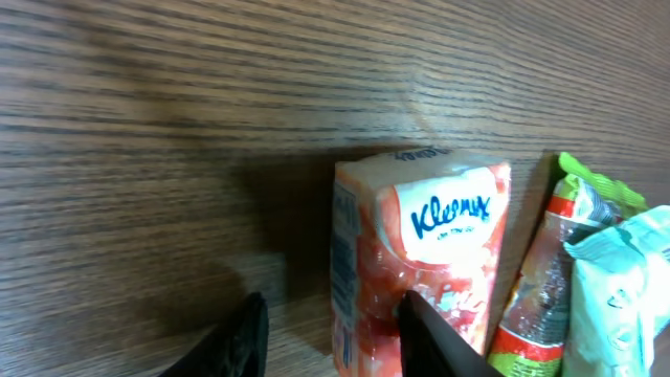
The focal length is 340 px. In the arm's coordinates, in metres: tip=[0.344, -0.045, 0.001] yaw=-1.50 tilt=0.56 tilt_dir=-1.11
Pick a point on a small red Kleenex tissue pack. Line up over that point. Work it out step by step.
Small red Kleenex tissue pack: at (429, 241)
Spot straight below the gripper: (305, 282)
Offset right in the picture ≈ 0.020 m
Offset up in the picture ≈ 0.022 m
Picture right, in the arm's axes = (cos(yaw), sin(yaw)) = (cos(-1.50), sin(-1.50)) = (0.071, -0.997)
Picture up, in the arm's axes = (-sin(yaw), cos(yaw)) = (0.997, 0.071)
Move = offset right · picture right + offset up · picture up = 0.020 · (0.071, -0.997) + 0.022 · (0.997, 0.071) = (0.023, -0.018) m
New position = tip + move = (0.344, -0.045) + (0.023, -0.018) = (0.367, -0.063) m
Distance to move = √(0.023² + (-0.018)²) = 0.029 m
Lined up already (within 0.02 m)? 0.029 ≥ 0.02, so no
